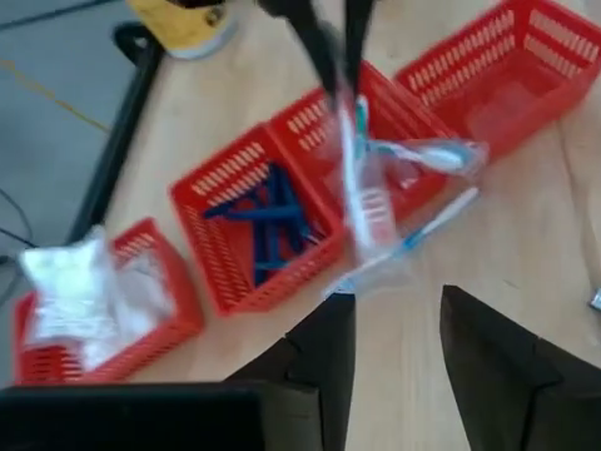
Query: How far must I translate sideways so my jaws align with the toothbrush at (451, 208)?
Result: It comes to 2.7 in to the right.
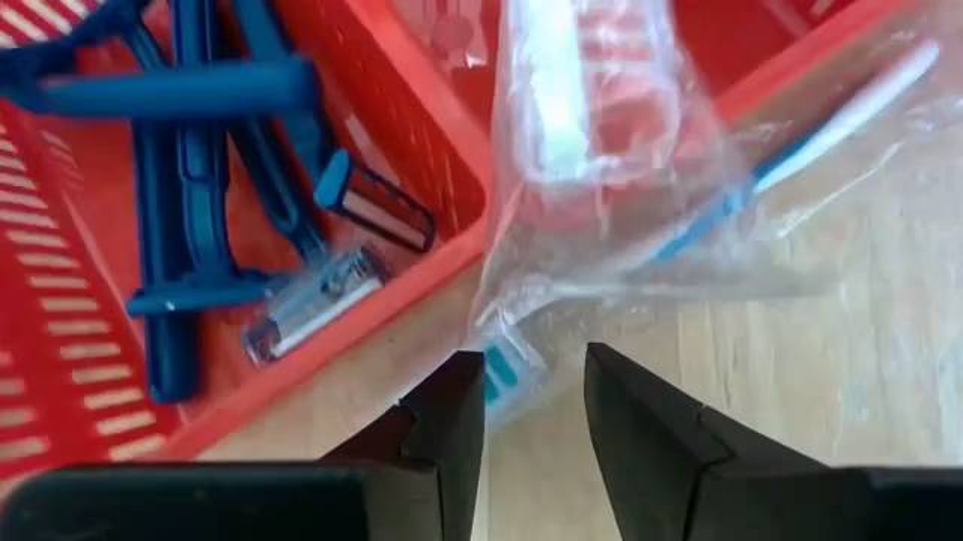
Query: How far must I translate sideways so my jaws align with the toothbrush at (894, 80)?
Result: It comes to 3.7 in to the right.
